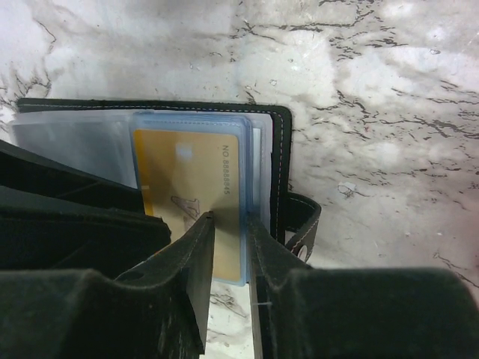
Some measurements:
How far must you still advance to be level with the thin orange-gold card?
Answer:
1.5 cm.
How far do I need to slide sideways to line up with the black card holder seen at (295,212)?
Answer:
3.2 cm to the right.
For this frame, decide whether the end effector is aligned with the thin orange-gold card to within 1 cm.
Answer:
Nope.
